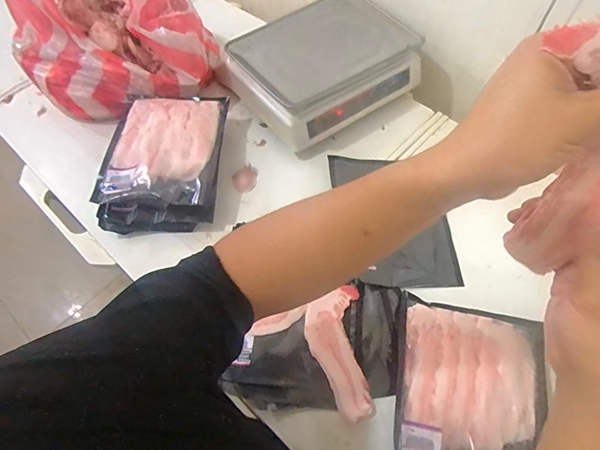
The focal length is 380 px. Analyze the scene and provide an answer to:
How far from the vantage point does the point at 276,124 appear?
711 millimetres

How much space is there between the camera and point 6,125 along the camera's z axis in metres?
0.863

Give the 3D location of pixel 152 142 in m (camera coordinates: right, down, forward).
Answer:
(-0.252, -0.141, 0.650)

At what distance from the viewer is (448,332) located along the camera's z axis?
20.08 inches

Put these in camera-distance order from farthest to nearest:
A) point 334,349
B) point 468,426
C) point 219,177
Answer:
point 219,177 → point 334,349 → point 468,426

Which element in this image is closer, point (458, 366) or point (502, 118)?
point (502, 118)

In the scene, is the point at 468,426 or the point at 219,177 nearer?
the point at 468,426

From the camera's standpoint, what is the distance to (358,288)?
22.46 inches

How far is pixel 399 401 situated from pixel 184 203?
0.420m

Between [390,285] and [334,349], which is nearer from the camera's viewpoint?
[334,349]

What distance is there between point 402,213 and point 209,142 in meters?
0.478

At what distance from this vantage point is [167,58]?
2.366 ft

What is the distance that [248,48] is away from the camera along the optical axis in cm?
75.1

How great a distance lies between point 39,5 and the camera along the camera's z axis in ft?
2.081

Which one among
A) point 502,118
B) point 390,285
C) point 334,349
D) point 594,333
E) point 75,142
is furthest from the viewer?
point 75,142

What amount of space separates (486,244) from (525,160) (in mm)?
448

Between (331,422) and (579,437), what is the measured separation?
0.942 feet

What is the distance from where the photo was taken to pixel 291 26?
762mm

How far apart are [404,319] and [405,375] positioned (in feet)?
0.279

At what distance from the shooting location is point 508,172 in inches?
9.08

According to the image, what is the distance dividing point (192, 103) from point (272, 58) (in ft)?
0.598

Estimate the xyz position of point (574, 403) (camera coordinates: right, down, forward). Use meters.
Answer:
(0.199, 0.130, 0.274)

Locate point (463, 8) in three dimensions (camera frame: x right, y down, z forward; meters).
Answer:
(0.307, -0.406, 0.709)
